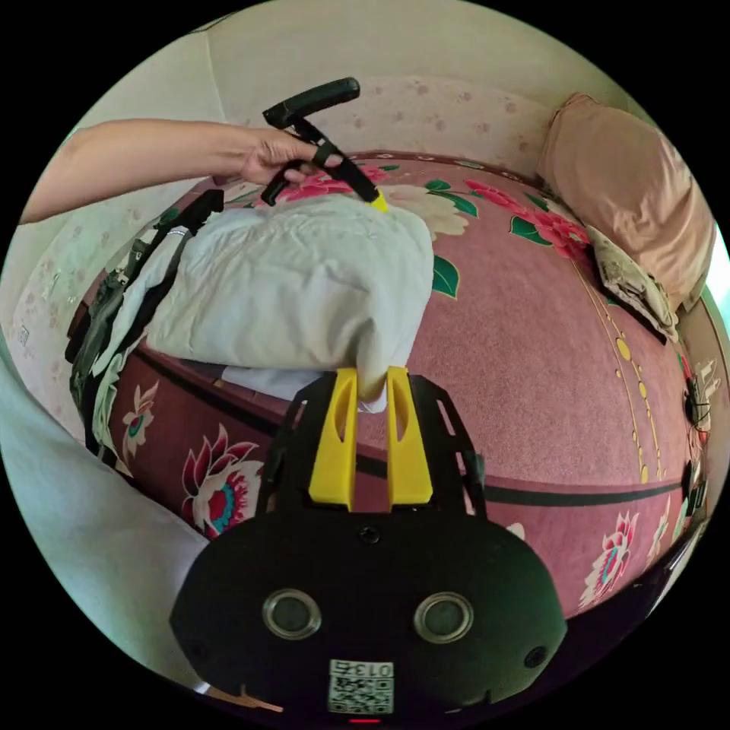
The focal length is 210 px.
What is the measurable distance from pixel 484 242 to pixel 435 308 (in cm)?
26.8

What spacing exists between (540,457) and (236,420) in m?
0.36

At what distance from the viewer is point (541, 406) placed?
0.21 m

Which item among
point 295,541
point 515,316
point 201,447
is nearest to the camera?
point 295,541

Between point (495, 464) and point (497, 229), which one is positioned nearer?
point (495, 464)

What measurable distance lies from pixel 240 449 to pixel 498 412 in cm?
30.2

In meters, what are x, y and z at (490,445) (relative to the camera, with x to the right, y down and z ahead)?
(0.133, 0.079, 0.200)

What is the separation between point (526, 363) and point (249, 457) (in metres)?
0.37

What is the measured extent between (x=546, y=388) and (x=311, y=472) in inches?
11.83

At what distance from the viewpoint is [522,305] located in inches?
11.49

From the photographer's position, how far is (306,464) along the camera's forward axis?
0.07m

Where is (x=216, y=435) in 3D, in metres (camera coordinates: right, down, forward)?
(-0.190, 0.079, 0.225)

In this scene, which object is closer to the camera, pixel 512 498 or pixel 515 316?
pixel 512 498

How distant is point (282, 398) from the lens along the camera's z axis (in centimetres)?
23.0

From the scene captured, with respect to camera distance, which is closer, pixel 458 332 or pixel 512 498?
pixel 512 498

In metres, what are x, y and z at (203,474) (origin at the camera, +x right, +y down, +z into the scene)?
(-0.204, 0.128, 0.203)

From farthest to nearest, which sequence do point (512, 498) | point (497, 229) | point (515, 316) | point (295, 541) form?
1. point (497, 229)
2. point (515, 316)
3. point (512, 498)
4. point (295, 541)

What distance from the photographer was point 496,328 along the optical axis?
0.886ft

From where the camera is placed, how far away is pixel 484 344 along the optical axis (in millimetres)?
260

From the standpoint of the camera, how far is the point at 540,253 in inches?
14.86

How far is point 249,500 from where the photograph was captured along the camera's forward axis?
19.1 centimetres

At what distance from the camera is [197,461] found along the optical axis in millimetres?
211

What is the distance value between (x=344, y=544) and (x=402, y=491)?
0.03m
